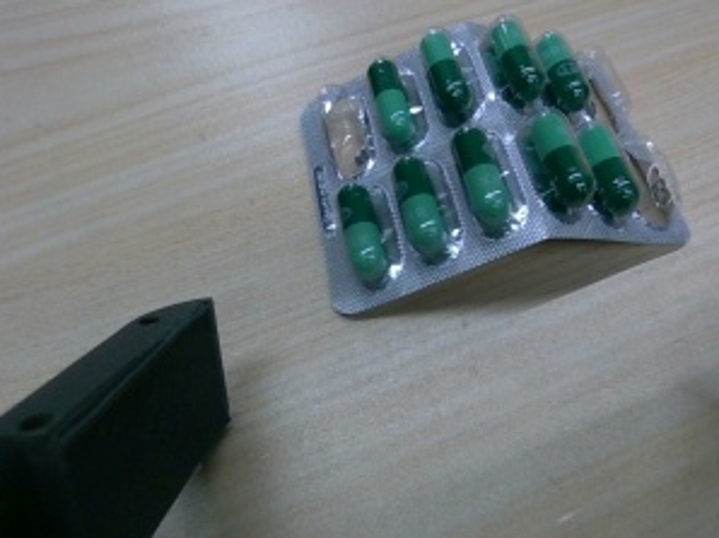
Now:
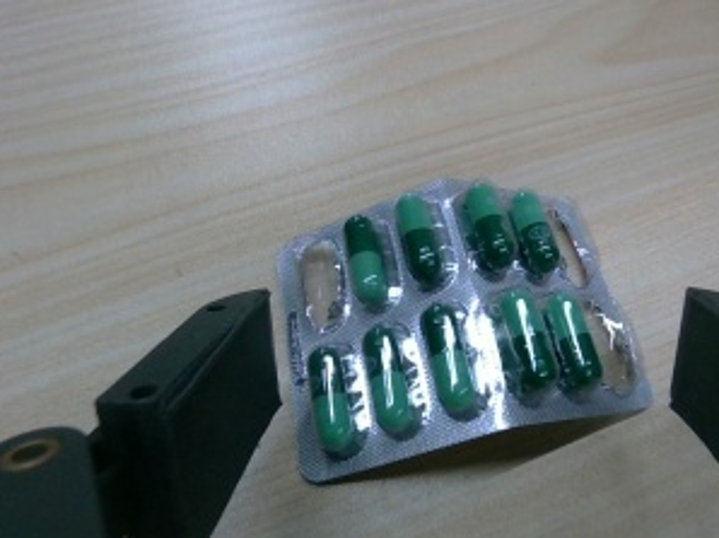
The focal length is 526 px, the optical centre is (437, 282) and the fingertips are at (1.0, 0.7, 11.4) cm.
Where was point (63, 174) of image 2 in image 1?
[82, 54]
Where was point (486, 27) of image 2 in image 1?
out of view
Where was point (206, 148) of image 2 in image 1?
[222, 26]
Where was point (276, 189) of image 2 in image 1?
[296, 59]
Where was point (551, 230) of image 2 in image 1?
[579, 70]
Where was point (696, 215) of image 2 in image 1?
out of view
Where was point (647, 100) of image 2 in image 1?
out of view
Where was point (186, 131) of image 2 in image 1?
[201, 12]
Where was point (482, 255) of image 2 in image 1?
[510, 88]
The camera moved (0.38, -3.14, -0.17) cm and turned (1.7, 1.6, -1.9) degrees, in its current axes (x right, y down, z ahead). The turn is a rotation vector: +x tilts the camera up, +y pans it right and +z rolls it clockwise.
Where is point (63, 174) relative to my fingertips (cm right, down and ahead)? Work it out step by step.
Same point in image 1: (82, 54)
Lens distortion: small
With the camera's turn undone = (82, 54) rotated by (-1.7, -1.6, 1.9) degrees = (73, 56)
Disparity in y = 56 − 174 = -118 px
Pixels from centre = 56 − 282 = -226 px
Depth = (focal length × move down − pixels from centre × move ahead) / disparity = (526 × (-3.14) − (-226) × (-0.17)) / (-118) = (-1651.64 − 38.42) / (-118) = -1690.06 / (-118) = 14.3 cm
Right of the camera = (x − centre x) × depth / focal length = (63 − 437) × 14.3 / 526 = -10.2 cm
Down from the camera = (y − centre y) × depth / focal length = (174 − 282) × 14.3 / 526 = -2.9 cm
Offset = (right, down, depth) − fingertips = (-10.2, -2.9, 14.3) − (1.0, 0.7, 11.4) = (-11.2, -3.6, 2.9) cm
Would the fingertips close on that exact spot? no
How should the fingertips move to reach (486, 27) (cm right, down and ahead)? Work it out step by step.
Same point in image 1: out of view, so can't triangulate
Depth by eye ≈ 17.8 cm
Right of the camera = (x − centre x) × depth / focal length = (486 − 437) × 17.8 / 526 = 1.7 cm
Down from the camera = (y − centre y) × depth / focal length = (27 − 282) × 17.8 / 526 = -8.6 cm
Offset = (right, down, depth) − fingertips = (1.7, -8.6, 17.8) − (1.0, 0.7, 11.4) = (0.7, -9.3, 6.4) cm
Would the fingertips close on that exact spot? no
